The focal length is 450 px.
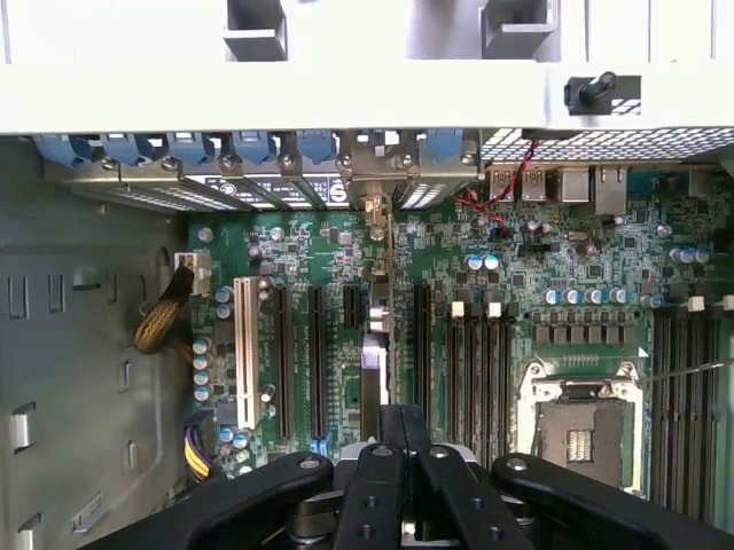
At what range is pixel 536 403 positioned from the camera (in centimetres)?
26.7

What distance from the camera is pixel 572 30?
0.28 meters

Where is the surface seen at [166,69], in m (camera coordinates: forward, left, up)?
(0.109, 0.049, 0.051)

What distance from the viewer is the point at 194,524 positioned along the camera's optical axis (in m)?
0.08

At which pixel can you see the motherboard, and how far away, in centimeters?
(528, 297), 26.6 centimeters

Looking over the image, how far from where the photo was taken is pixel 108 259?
19.6 cm

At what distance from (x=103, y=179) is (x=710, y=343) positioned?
32.2 cm

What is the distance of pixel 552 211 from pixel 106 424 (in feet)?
0.83

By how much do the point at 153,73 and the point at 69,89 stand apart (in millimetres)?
21

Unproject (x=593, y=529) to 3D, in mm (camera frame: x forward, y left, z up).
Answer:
(86, -44, -48)

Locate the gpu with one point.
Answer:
(374, 343)

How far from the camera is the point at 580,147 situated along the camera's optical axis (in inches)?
7.59

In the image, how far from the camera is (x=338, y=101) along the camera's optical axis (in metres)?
0.11

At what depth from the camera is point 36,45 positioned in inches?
10.85

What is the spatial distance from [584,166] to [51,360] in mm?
253

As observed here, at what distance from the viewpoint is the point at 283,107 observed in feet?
0.36

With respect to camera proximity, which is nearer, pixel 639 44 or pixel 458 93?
pixel 458 93

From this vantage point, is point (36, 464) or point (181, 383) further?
point (181, 383)

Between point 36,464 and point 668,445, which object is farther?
point 668,445
